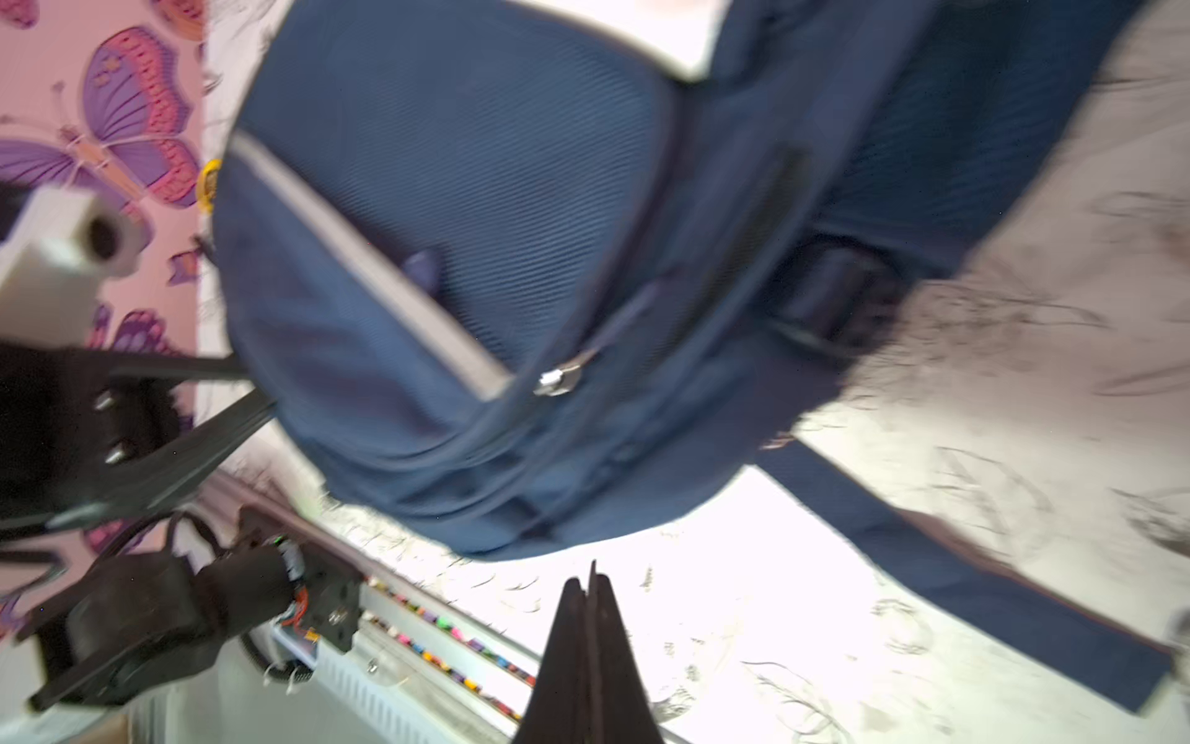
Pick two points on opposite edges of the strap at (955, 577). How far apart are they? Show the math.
Actual span ~ 2.6 cm
Opposite edges: (939, 608), (972, 549)
Span in pixels = sqrt((972 - 939)**2 + (608 - 549)**2) = 68 px
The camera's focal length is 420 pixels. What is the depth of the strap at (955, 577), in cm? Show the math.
Distance = focal length * actual span / span in pixels = 420 * 2.6 / 68 = 16.1 cm
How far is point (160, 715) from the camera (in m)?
0.579
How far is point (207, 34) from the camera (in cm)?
49.0
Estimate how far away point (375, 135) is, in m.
0.174
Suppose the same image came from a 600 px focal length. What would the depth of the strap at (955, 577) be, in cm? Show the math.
Distance = focal length * actual span / span in pixels = 600 * 2.6 / 68 = 22.9 cm
